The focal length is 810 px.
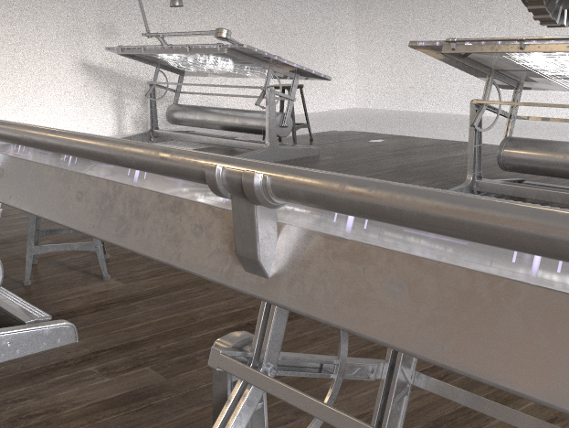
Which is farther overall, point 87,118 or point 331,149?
point 87,118

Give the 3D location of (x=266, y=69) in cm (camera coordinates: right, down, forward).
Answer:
(-15, -116, 649)

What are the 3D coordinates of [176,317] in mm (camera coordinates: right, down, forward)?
(-383, 368, 2865)

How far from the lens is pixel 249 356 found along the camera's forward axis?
41.7 inches

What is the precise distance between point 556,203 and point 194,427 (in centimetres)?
314

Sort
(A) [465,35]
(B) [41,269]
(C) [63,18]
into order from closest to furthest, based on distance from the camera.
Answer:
(B) [41,269]
(C) [63,18]
(A) [465,35]

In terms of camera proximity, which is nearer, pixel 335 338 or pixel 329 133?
pixel 335 338

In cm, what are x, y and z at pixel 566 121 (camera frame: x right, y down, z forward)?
(151, -50, 449)

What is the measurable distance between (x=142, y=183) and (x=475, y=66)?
4148 millimetres

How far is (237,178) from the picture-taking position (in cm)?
38

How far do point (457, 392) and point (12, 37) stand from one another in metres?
7.07

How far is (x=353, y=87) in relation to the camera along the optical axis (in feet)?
34.4

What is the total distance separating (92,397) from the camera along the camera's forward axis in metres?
2.24

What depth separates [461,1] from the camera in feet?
29.9

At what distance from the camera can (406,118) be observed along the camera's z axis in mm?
9105

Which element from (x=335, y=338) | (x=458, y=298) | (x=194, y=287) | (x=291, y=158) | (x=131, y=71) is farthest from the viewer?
(x=131, y=71)

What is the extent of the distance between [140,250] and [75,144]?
9 cm

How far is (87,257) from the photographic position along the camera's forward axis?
3659mm

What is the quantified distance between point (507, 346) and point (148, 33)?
649 centimetres

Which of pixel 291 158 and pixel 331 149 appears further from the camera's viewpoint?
pixel 331 149

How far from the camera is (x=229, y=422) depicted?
3.36 feet

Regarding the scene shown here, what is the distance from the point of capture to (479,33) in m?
9.00

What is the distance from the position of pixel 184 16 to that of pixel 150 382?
22.4 feet
